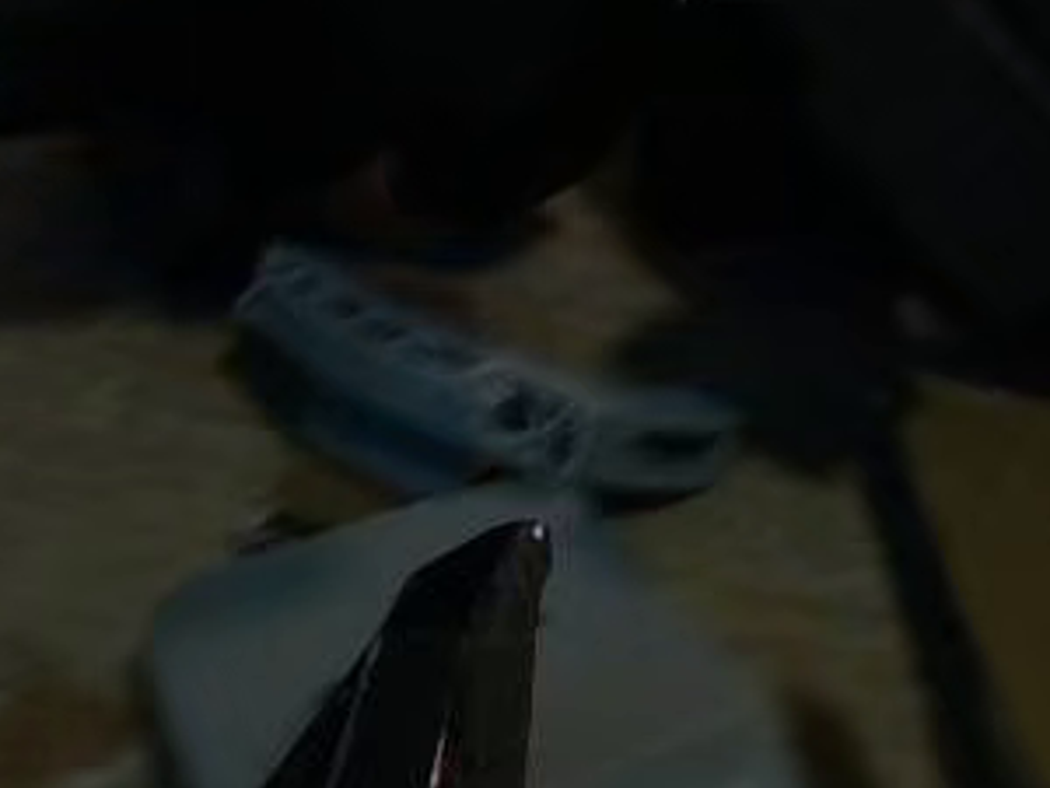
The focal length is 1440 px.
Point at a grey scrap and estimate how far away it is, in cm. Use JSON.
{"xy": [400, 394], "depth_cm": 14.8}
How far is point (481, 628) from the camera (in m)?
0.089
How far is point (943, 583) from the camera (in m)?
0.156
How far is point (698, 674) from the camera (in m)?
0.130
